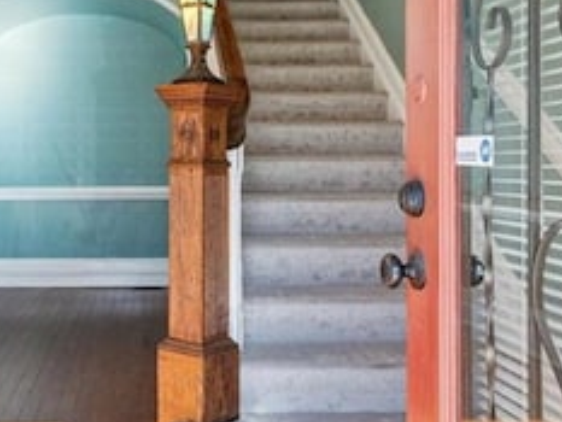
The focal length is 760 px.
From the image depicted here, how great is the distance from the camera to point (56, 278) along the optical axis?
20.2ft

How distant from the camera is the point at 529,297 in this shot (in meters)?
1.23

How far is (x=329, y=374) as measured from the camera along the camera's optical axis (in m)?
2.76

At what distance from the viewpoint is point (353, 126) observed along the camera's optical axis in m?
4.06

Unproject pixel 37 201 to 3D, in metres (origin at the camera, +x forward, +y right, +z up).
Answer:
(6.15, -2.06, 0.08)

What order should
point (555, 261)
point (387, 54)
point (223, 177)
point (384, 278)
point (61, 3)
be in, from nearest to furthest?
point (555, 261) < point (384, 278) < point (223, 177) < point (387, 54) < point (61, 3)

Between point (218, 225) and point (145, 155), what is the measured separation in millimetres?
3868

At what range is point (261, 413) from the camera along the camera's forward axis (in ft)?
9.00

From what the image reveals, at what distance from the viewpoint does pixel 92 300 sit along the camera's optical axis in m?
5.63

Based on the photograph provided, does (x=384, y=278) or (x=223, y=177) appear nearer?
(x=384, y=278)

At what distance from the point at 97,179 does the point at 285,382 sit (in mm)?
3977

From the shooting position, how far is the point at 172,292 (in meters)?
2.63

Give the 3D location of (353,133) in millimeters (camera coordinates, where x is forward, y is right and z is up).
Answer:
(4065, 354, 409)

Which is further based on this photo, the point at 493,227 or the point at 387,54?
the point at 387,54

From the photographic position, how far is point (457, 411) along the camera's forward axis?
1354mm

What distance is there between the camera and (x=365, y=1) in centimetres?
463

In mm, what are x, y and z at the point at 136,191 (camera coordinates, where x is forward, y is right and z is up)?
(6337, -1248, 166)

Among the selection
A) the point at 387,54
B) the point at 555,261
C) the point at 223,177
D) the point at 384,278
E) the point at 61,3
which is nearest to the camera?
the point at 555,261

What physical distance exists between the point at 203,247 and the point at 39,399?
131 cm

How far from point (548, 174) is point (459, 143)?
0.55ft

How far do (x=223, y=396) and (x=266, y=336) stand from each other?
0.37 meters

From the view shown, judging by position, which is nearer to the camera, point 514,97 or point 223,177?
point 514,97

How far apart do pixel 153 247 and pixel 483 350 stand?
17.3 ft
